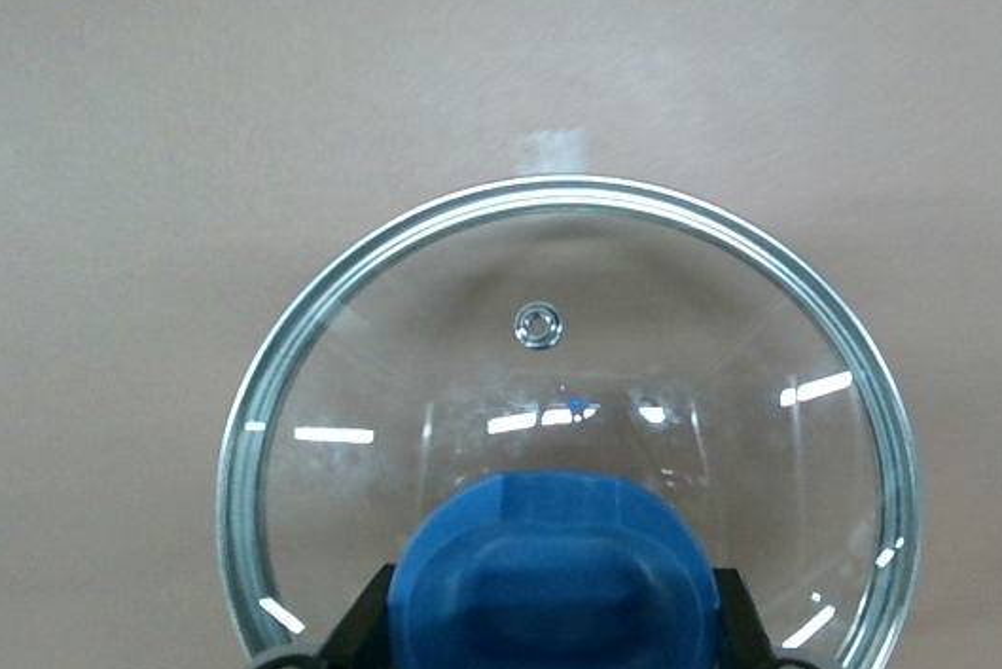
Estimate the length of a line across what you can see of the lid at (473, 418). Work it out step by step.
Physical span ≈ 16.6 cm
Edge pixels: (236, 404), (911, 444)
Apparent span = √((911 - 236)² + (444 - 404)²) = 676 px
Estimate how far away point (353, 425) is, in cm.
24.8
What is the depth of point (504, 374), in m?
0.252
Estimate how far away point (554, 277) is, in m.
0.250
